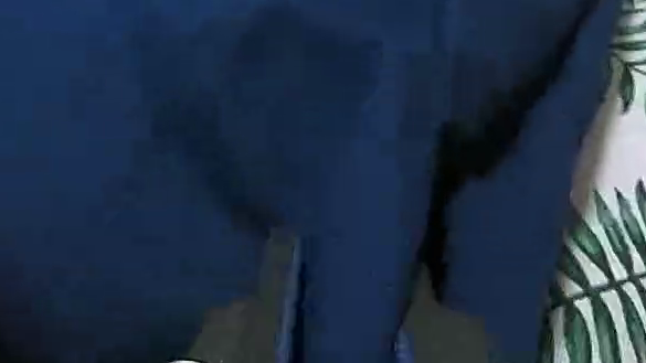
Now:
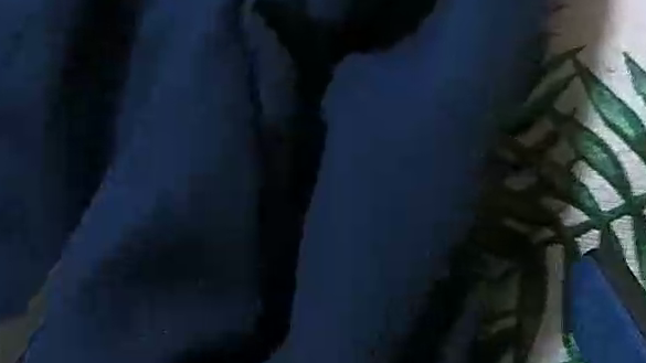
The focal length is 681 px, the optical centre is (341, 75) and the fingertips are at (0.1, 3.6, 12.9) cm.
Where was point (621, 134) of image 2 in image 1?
[583, 249]
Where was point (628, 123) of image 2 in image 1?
[590, 242]
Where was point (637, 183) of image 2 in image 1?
[593, 279]
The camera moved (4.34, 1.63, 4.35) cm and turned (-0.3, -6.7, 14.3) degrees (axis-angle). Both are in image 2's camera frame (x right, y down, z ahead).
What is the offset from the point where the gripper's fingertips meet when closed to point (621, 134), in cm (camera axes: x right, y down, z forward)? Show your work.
In image 1: (583, 249)
Lens distortion: too large to triangulate
Depth ≈ 13.1 cm
Right of the camera ≈ 5.7 cm
Down from the camera ≈ 1.2 cm
Offset = (right, down, depth) − fingertips = (5.7, 1.2, 13.1) − (0.1, 3.6, 12.9) = (5.6, -2.4, 0.2) cm
Between the fingers? no
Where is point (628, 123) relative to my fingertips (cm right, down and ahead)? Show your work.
In image 1: (590, 242)
Lens distortion: too large to triangulate
Depth ≈ 13.2 cm
Right of the camera ≈ 6.0 cm
Down from the camera ≈ 1.0 cm
Offset = (right, down, depth) − fingertips = (6.0, 1.0, 13.2) − (0.1, 3.6, 12.9) = (5.9, -2.6, 0.3) cm
Between the fingers? no
